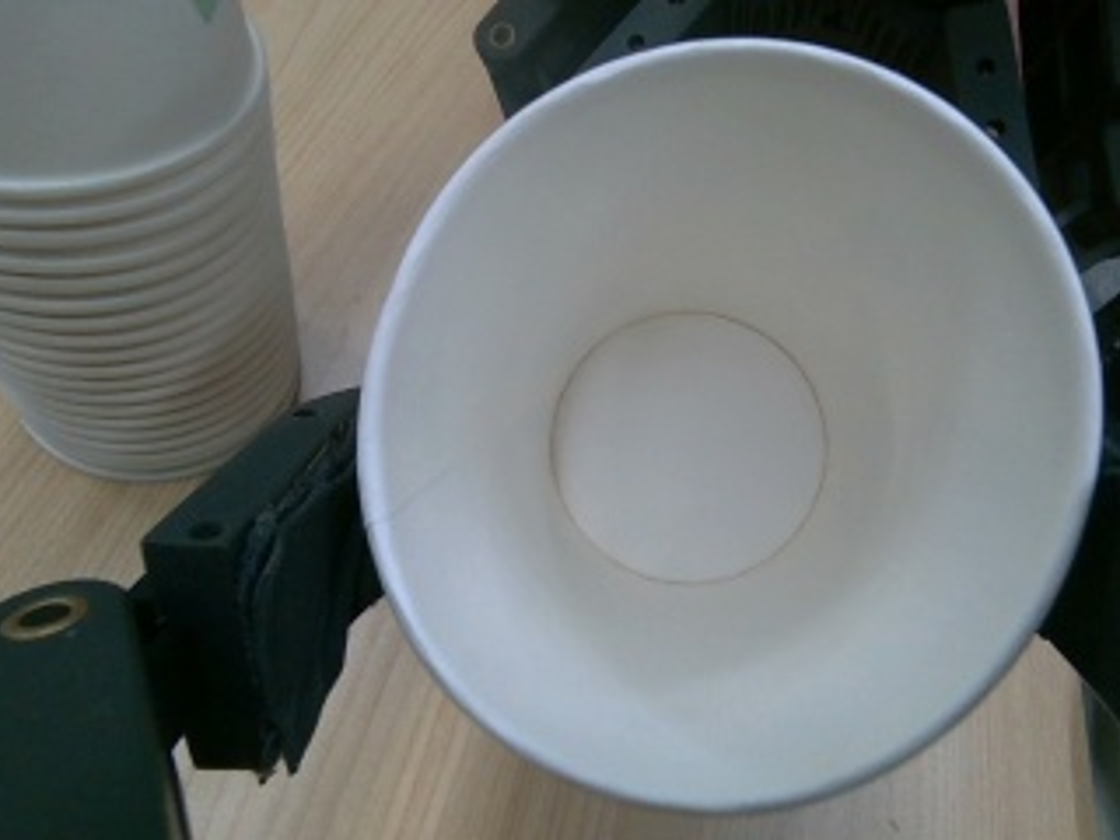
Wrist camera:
Question: To decrease the gap between the white paper cup seen at (733, 411) and the top cup seen at (40, 96) by moving only the white paper cup seen at (733, 411), do I sweep it right or left in the image?
(A) right (B) left
Answer: B

Question: Which of the white paper cup seen at (733, 411) or the top cup seen at (40, 96) leaves more empty space between itself and the top of the image?
(A) the white paper cup (B) the top cup
Answer: A

Question: In a photo editor, should I drag the white paper cup seen at (733, 411) left or right to bring it horizontally closer to the top cup seen at (40, 96)?
(A) right (B) left
Answer: B

